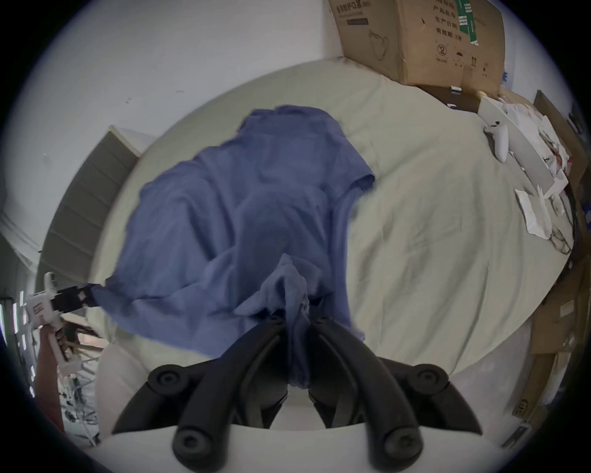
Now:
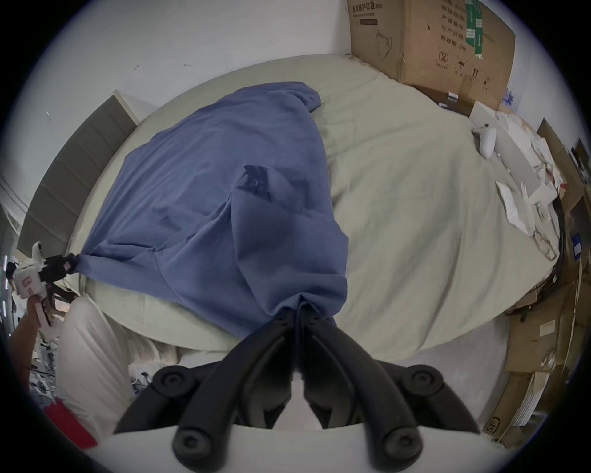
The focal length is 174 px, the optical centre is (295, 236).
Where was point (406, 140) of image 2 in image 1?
[429, 163]
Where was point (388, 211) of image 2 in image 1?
[423, 255]
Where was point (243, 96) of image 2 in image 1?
[247, 125]
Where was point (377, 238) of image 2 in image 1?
[415, 287]
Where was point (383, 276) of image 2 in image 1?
[421, 323]
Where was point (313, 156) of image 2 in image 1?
[343, 202]
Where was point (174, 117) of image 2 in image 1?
[177, 150]
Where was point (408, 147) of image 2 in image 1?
[433, 172]
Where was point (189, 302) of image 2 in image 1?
hidden
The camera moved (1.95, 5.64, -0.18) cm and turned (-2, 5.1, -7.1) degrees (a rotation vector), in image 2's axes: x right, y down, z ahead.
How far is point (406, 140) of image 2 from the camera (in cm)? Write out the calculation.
Same point in image 1: (429, 163)
Lens distortion: too large to triangulate
Depth ≈ 20.3 cm
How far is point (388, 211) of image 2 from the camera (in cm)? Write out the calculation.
Same point in image 1: (423, 255)
Lens distortion: too large to triangulate
Depth ≈ 16.4 cm
